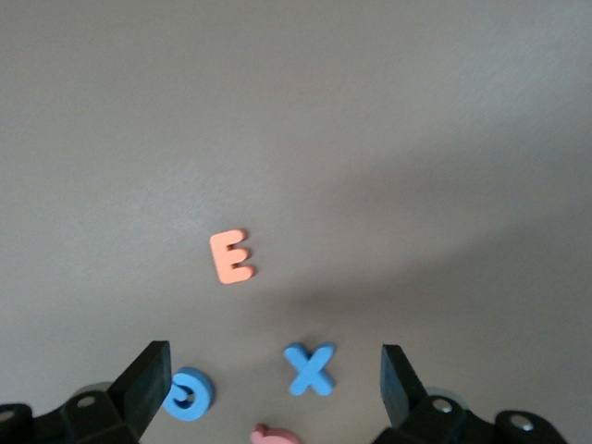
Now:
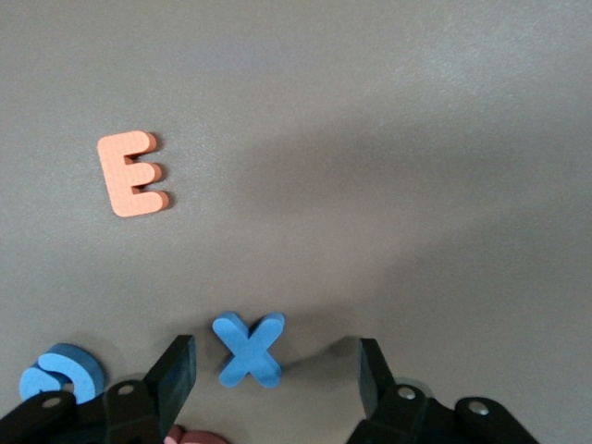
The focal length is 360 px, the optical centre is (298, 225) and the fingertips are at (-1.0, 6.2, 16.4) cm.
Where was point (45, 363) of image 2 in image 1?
[177, 380]
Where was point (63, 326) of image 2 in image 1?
[186, 355]
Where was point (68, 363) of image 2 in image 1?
[191, 380]
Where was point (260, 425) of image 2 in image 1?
[321, 424]
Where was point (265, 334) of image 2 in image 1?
[319, 357]
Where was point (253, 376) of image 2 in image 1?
[313, 388]
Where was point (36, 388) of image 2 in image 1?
[171, 397]
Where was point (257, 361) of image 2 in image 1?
[315, 377]
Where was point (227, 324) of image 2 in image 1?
[293, 351]
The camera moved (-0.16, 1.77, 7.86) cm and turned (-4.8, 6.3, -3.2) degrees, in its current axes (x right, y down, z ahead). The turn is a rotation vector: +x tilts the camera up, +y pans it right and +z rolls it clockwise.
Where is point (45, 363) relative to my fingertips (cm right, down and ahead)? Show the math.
Same point in image 1: (177, 380)
Lens distortion: small
Without the rotation = (177, 380) rotated by (4.8, -6.3, 3.2) degrees = (128, 343)
Parallax in x = 128 - 45 = 83 px
Pixels from centre = 128 - 298 = -170 px
Depth = (focal length × move right - pixels from centre × move ahead) / parallax = (360 × (-0.16) - (-170) × 7.86) / 83 = (-57.6 - (-1336.2)) / 83 = 1278.6 / 83 = 15.4 cm
Right of the camera ≈ -11.0 cm
Down from the camera ≈ 5.9 cm
From the fingertips = (right, down, depth) - fingertips = (-11.0, 5.9, 15.4) - (-1.0, 6.2, 16.4) = (-10.0, -0.3, -1.0) cm
Is that point where the fingertips would close? no
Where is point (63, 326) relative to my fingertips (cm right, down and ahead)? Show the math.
Same point in image 1: (186, 355)
Lens distortion: small
Without the rotation = (186, 355) rotated by (4.8, -6.3, 3.2) degrees = (138, 319)
Parallax in x = 138 - 63 = 75 px
Pixels from centre = 138 - 298 = -160 px
Depth = (focal length × move right - pixels from centre × move ahead) / parallax = (360 × (-0.16) - (-160) × 7.86) / 75 = (-57.6 - (-1257.6)) / 75 = 1200 / 75 = 16.0 cm
Right of the camera ≈ -10.6 cm
Down from the camera ≈ 4.5 cm
From the fingertips = (right, down, depth) - fingertips = (-10.6, 4.5, 16.0) - (-1.0, 6.2, 16.4) = (-9.6, -1.7, -0.4) cm
Is that point where the fingertips would close? no
